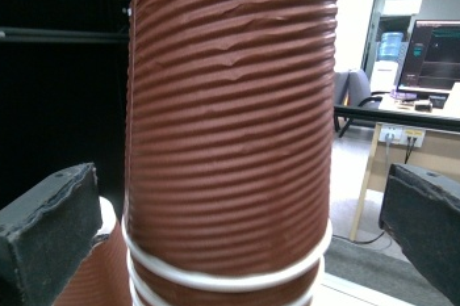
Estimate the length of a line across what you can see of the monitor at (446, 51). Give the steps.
Actual span ≈ 36.7 cm
Endpoints: (445, 94), (447, 22)
Span in the image = √((447 - 445)² + (94 - 22)²) = 72 px
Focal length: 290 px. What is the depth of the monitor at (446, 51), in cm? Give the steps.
Depth = focal length · actual span / span in the image = 290 · 36.7 / 72 = 147.8 cm
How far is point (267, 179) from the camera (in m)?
0.083
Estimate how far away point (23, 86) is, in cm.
88.9
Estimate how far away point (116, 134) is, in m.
1.250
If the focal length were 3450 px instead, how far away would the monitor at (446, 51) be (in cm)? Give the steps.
Depth = focal length · actual span / span in the image = 3450 · 36.7 / 72 = 1758.5 cm
